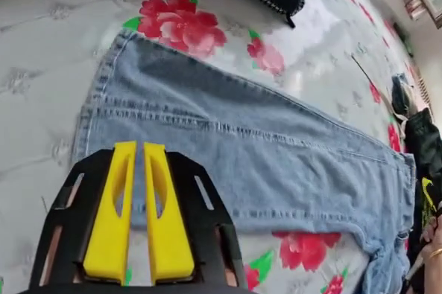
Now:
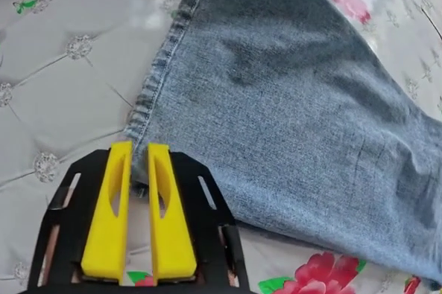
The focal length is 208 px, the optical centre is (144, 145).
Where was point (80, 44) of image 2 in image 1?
[20, 80]
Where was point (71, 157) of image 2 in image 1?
[6, 177]
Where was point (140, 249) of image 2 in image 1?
hidden
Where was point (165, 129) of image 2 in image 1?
hidden
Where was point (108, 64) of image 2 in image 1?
[40, 105]
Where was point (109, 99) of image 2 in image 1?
[38, 136]
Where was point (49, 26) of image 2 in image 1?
out of view
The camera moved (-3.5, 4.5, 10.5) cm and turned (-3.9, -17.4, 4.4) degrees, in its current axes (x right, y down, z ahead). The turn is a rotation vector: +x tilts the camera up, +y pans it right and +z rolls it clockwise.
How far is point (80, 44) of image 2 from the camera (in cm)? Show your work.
In image 1: (20, 80)
Lens distortion: too large to triangulate
Depth by eye ≈ 40.0 cm
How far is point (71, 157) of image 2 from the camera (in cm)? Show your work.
In image 1: (6, 177)
Lens distortion: too large to triangulate
Depth by eye ≈ 37.4 cm
